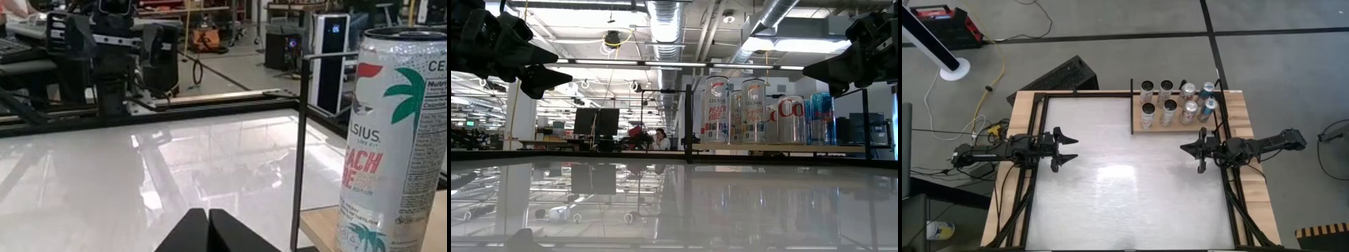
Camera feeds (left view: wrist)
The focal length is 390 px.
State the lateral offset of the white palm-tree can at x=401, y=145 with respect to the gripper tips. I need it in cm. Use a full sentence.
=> The left-right offset of the white palm-tree can at x=401, y=145 with respect to the end effector is 13.4 centimeters right.
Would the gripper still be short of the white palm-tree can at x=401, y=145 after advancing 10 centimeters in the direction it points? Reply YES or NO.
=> YES
